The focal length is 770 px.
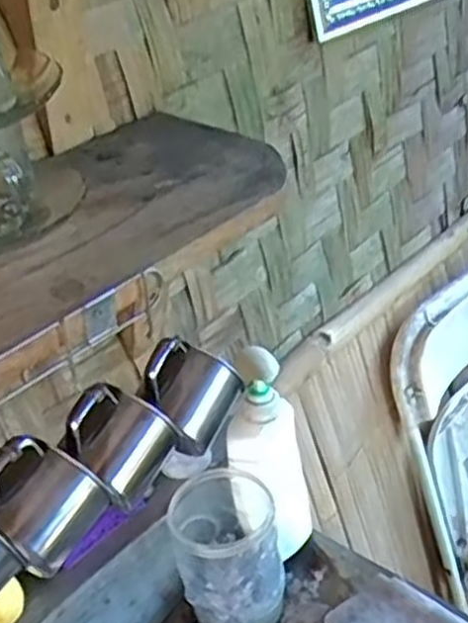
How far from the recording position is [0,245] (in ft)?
1.82

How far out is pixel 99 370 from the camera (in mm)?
753

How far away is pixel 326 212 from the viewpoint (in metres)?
0.97

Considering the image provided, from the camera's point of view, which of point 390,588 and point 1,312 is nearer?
point 1,312

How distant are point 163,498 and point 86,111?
0.36 metres

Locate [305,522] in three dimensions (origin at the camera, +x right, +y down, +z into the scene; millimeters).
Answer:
(77, 230, 818)

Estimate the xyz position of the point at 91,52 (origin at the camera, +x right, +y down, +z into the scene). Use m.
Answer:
(-0.116, -0.212, 0.690)

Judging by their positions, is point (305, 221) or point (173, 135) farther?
point (305, 221)

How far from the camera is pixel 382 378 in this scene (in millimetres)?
1093

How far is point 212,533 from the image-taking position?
29.97 inches

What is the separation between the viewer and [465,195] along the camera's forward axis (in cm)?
122.9

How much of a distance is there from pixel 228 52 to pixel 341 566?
542 millimetres

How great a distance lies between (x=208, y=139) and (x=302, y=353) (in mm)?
364

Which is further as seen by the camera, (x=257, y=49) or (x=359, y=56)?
(x=359, y=56)

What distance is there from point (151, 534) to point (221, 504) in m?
0.08

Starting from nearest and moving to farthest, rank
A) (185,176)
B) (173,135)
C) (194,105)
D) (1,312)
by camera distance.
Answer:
(1,312), (185,176), (173,135), (194,105)

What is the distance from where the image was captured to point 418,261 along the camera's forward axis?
1.13 meters

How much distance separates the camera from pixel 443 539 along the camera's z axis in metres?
1.20

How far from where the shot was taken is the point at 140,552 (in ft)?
2.39

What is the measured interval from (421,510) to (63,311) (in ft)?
2.79

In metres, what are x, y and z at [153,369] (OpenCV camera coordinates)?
(-0.054, 0.040, 0.532)

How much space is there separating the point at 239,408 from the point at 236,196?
229 millimetres

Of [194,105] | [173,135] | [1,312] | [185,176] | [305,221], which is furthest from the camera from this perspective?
[305,221]
